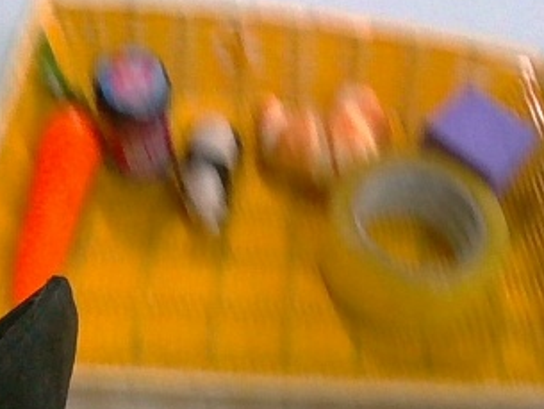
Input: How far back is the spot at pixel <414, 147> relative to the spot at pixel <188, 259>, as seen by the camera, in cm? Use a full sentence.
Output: Compared with the spot at pixel <188, 259>, the spot at pixel <414, 147> is farther from the lens by 8cm.
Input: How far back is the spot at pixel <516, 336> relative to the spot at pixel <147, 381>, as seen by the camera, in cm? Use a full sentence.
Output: Compared with the spot at pixel <147, 381>, the spot at pixel <516, 336> is farther from the lens by 10cm.
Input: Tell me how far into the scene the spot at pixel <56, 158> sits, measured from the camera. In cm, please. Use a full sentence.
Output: From the lens, the spot at pixel <56, 158> is about 44cm away.
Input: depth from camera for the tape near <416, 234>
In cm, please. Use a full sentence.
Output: The tape near <416, 234> appears at a camera distance of 48cm.
